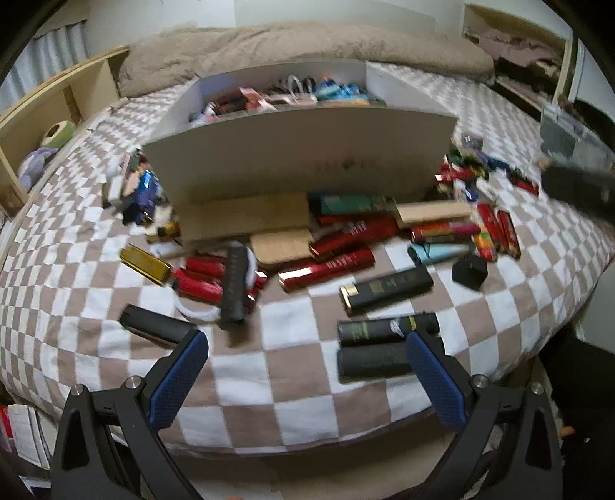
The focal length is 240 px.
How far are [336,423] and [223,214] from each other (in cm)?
19.9

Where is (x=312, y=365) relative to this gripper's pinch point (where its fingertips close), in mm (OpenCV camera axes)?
(5, 38, 27)

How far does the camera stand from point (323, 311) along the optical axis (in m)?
0.181

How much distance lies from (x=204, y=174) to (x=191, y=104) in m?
0.204

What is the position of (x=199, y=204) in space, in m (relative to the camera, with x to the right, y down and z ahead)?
(-0.106, -0.059, 0.214)

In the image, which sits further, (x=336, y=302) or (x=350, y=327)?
(x=336, y=302)

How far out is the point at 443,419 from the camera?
6.4 centimetres

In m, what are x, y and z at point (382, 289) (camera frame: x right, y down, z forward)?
(0.061, 0.021, 0.181)

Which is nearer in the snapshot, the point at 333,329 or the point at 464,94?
the point at 333,329

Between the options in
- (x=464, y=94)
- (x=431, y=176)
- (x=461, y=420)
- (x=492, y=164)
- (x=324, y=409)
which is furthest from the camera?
(x=464, y=94)

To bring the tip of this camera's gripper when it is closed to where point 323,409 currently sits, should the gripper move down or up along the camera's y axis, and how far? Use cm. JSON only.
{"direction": "down", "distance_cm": 6.8}

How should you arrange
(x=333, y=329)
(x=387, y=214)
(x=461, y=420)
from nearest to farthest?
1. (x=461, y=420)
2. (x=333, y=329)
3. (x=387, y=214)

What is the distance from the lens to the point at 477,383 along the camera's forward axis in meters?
0.060

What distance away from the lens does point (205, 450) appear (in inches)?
4.97

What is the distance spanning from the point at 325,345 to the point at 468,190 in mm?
283

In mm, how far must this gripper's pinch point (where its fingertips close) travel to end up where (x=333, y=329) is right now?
49

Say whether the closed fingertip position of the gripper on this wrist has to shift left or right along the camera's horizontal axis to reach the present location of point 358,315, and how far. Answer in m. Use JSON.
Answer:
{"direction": "right", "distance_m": 0.041}

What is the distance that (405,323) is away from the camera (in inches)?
6.45

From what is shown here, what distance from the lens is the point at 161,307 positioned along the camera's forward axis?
0.180 meters

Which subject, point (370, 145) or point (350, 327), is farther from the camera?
point (370, 145)

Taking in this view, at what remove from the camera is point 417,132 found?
0.198 m

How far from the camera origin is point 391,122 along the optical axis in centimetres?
18.4

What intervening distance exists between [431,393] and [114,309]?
0.840 ft

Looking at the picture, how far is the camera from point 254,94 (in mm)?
236

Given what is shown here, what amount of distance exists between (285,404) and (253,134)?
0.680 feet

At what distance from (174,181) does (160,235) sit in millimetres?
60

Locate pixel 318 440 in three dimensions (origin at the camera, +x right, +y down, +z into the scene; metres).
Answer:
(0.010, 0.127, 0.136)
